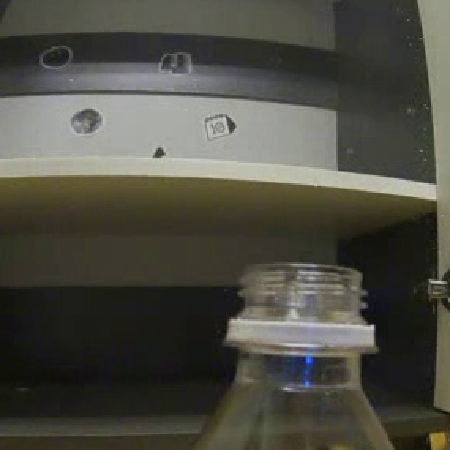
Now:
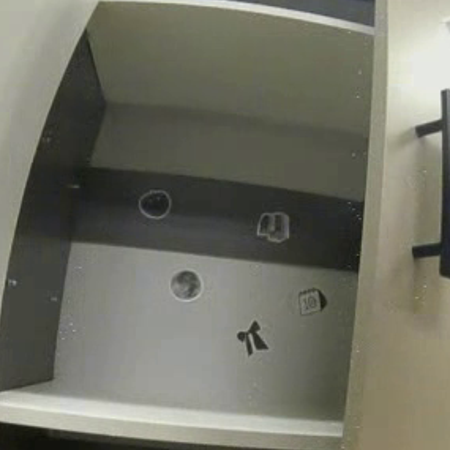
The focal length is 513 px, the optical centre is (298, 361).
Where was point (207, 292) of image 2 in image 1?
[108, 125]
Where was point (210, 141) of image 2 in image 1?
[110, 1]
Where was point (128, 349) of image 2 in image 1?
hidden
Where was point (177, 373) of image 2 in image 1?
hidden
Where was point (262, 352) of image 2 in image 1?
hidden
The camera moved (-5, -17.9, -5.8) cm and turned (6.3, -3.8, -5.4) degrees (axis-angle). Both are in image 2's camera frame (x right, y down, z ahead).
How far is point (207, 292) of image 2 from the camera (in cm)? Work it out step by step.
Same point in image 1: (108, 125)
Lens distortion: too large to triangulate
Depth ~ 63.0 cm
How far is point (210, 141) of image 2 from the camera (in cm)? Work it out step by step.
Same point in image 1: (110, 1)
Lens distortion: too large to triangulate
Depth ~ 60.9 cm
